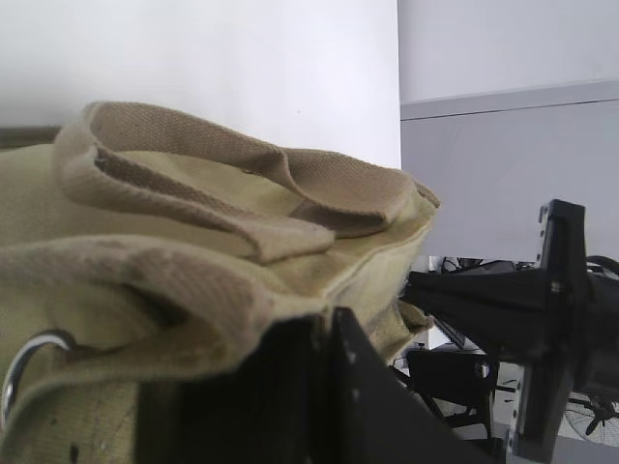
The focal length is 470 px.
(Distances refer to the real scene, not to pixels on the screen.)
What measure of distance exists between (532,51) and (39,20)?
0.576m

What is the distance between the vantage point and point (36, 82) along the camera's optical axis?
0.244 metres

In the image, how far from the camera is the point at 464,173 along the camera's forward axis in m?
1.043

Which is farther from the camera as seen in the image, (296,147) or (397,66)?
(397,66)

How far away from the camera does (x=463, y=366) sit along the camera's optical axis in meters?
1.416

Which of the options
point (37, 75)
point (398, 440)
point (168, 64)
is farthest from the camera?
point (168, 64)

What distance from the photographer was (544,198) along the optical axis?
974 mm

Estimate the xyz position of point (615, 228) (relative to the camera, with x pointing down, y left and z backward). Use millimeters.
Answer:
(23, -579, -908)

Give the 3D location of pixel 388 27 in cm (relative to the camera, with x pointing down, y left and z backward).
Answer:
(-23.9, -10.0, -60.5)

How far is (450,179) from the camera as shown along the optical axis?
1.057m

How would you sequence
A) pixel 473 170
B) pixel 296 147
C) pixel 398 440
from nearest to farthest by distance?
pixel 398 440 < pixel 296 147 < pixel 473 170

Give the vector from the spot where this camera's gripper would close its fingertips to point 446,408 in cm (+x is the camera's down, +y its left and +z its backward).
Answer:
(53.0, -39.8, -128.1)

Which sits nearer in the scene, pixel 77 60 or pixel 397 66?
pixel 77 60

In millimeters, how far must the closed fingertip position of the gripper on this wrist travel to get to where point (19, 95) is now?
208

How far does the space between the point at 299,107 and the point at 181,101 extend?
0.470 feet

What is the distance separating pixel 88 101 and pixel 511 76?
1.807 feet

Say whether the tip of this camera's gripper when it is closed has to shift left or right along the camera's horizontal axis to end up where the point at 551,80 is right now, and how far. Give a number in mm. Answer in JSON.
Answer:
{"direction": "right", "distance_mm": 308}

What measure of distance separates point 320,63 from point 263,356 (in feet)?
1.390

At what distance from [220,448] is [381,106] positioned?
1.858ft

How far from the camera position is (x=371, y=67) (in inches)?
22.37

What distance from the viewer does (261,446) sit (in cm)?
6.4

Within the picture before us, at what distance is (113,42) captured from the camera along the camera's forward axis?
28.0 centimetres

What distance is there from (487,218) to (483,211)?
20 millimetres

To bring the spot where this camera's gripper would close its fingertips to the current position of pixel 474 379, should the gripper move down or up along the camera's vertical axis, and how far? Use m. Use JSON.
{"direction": "down", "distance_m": 0.443}

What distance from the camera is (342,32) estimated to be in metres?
0.508

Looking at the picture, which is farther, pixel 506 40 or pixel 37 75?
pixel 506 40

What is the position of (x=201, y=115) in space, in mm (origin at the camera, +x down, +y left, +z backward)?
(-72, 77, -339)
